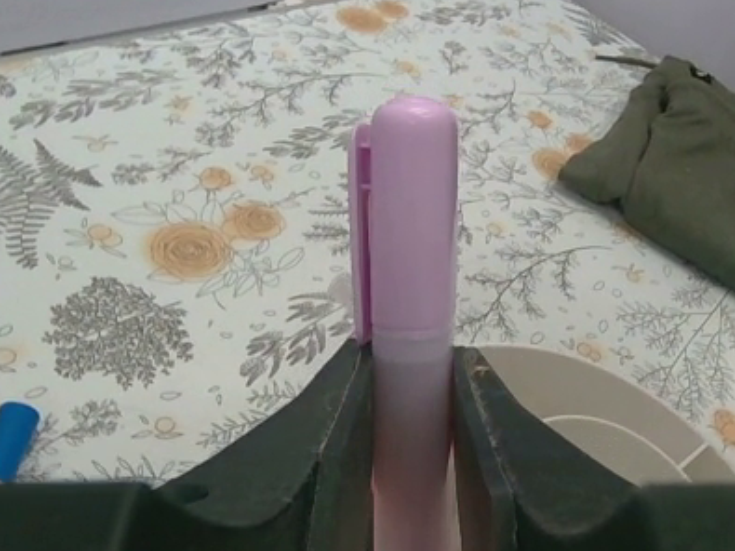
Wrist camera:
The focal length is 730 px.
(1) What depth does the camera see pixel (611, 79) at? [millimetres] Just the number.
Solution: 608
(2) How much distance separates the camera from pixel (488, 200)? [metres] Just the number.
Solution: 0.451
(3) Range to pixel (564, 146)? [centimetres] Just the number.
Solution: 51.6
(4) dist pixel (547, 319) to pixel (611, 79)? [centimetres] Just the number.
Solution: 30.9
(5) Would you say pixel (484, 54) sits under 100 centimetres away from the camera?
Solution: Yes.
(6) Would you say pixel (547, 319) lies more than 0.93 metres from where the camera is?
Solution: No.
